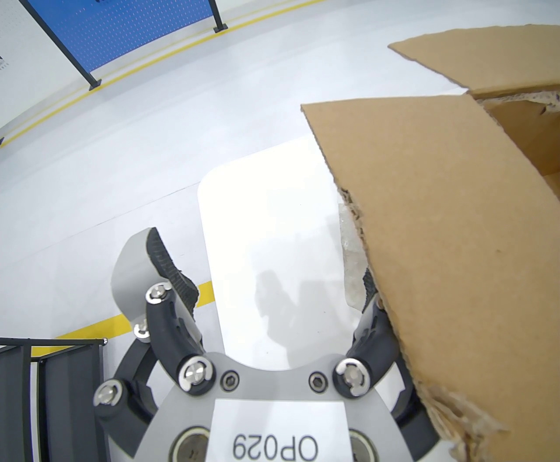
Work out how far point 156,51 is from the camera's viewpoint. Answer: About 1.991 metres
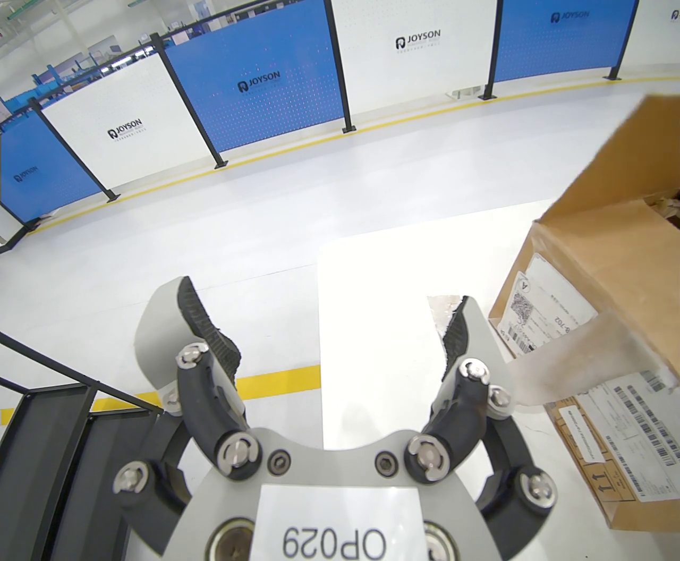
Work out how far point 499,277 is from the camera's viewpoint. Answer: About 0.382 metres
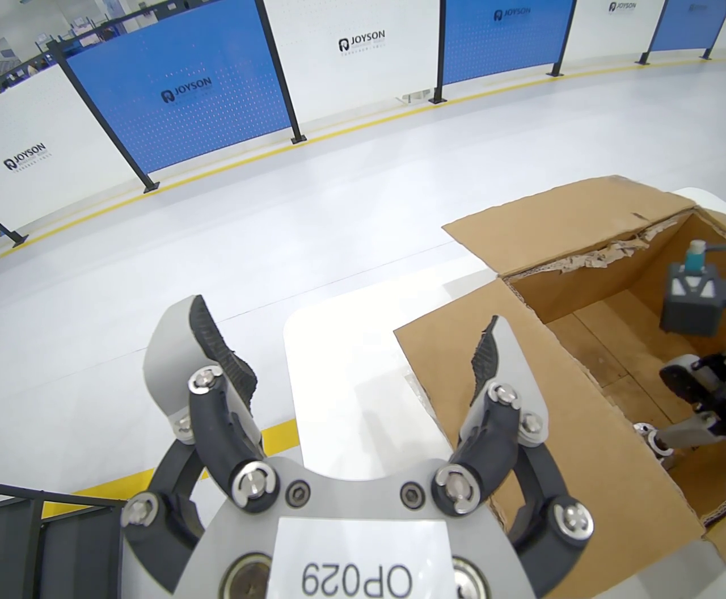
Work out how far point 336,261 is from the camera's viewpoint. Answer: About 1.467 metres
